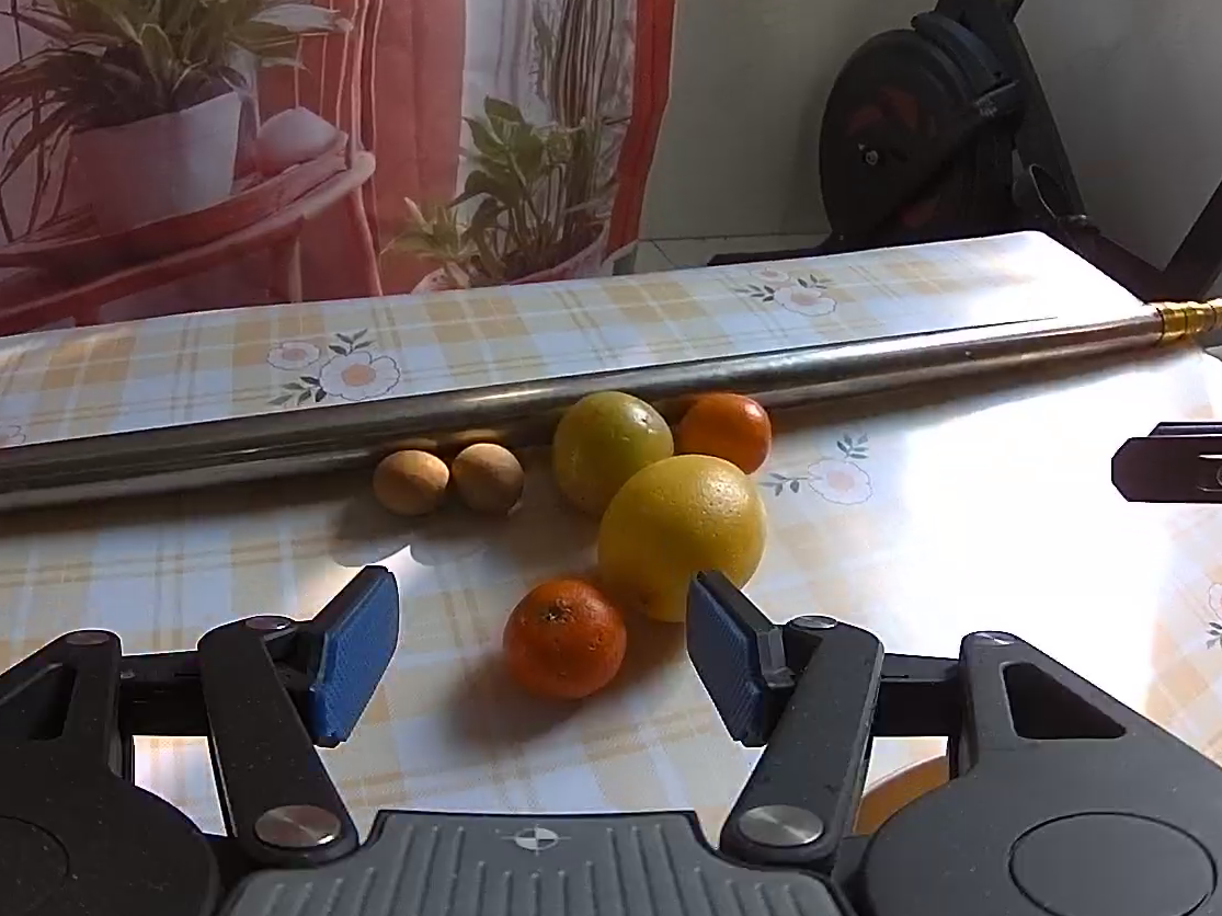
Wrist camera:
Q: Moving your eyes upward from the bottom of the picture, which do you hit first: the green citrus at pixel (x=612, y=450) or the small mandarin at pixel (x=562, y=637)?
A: The small mandarin
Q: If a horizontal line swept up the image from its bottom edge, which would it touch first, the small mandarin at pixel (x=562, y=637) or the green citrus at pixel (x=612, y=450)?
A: The small mandarin
